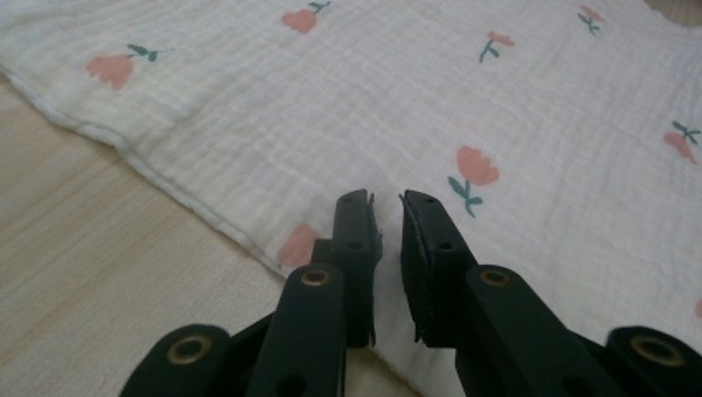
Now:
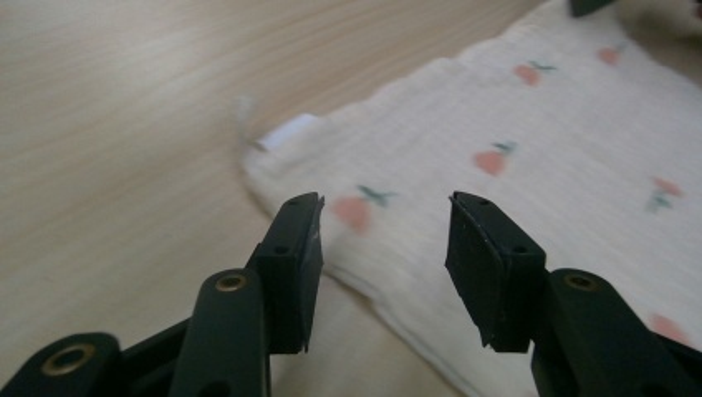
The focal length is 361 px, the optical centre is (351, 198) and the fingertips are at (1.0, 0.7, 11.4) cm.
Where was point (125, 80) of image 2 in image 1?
out of view
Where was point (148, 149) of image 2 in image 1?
out of view
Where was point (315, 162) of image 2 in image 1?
[69, 19]
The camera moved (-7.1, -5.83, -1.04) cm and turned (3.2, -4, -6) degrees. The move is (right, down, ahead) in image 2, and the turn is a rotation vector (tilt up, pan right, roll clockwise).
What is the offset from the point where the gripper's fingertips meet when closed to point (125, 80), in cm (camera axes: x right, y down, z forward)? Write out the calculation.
Same point in image 1: out of view, so can't triangulate
Depth ≈ 17.1 cm
Right of the camera ≈ -10.9 cm
Down from the camera ≈ -5.7 cm
From the fingertips = (right, down, depth) - fingertips = (-10.9, -5.7, 17.1) - (1.0, 0.7, 11.4) = (-11.9, -6.4, 5.7) cm
If I closed now, would that point be between the fingertips? no
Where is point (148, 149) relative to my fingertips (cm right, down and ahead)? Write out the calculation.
Same point in image 1: out of view, so can't triangulate
Depth ≈ 15.4 cm
Right of the camera = (x - centre x) * depth / focal length = (148 - 351) * 15.4 / 361 = -8.7 cm
Down from the camera = (y - centre y) * depth / focal length = (149 - 198) * 15.4 / 361 = -2.1 cm
From the fingertips = (right, down, depth) - fingertips = (-8.7, -2.1, 15.4) - (1.0, 0.7, 11.4) = (-9.7, -2.8, 4.0) cm
If I closed now, would that point be between the fingertips? no
